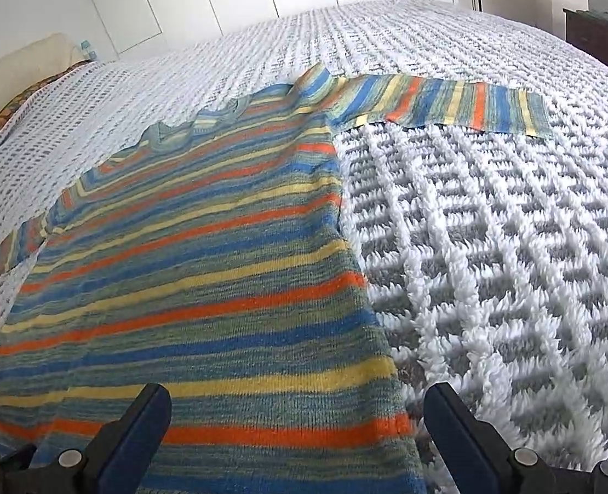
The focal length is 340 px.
bedspread (x, y): <565, 268>
foreground pick, the point at <104, 27> vs the point at <562, 410>: the point at <562, 410>
